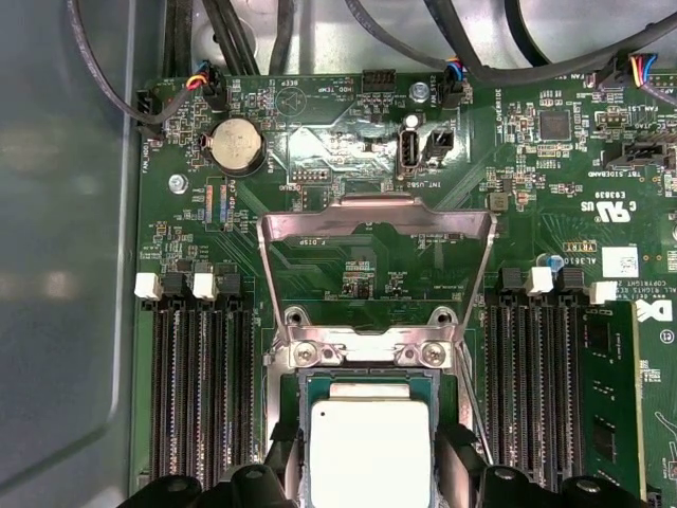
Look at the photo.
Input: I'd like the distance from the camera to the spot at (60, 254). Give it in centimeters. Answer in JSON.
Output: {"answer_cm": 12.5}
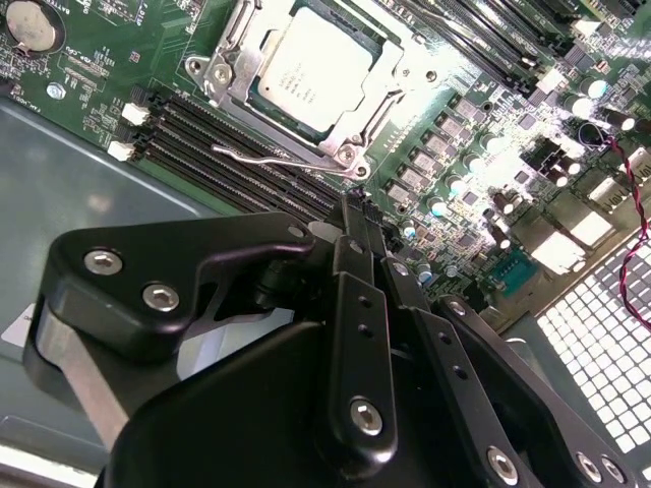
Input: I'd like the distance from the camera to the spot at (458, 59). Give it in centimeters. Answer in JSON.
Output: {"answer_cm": 18.3}
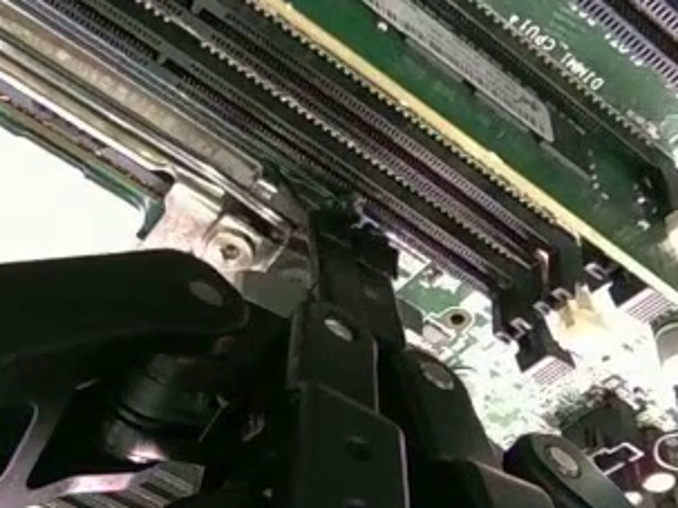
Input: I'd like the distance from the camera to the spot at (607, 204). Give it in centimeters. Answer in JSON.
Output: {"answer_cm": 12.3}
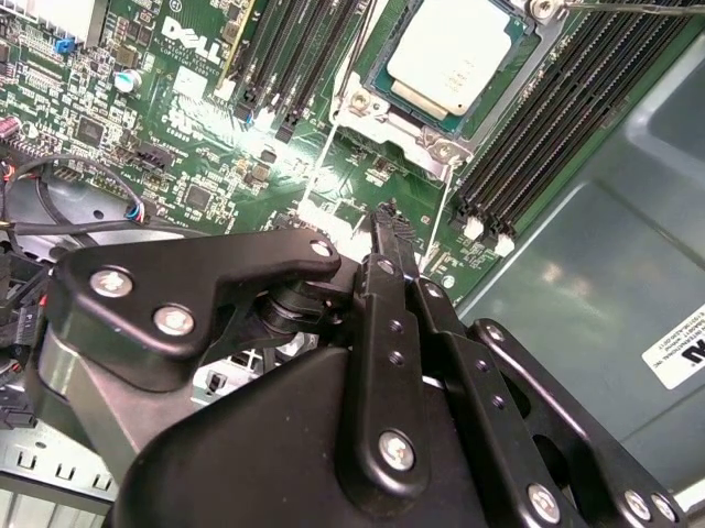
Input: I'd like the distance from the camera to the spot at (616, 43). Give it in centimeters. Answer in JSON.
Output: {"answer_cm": 18.8}
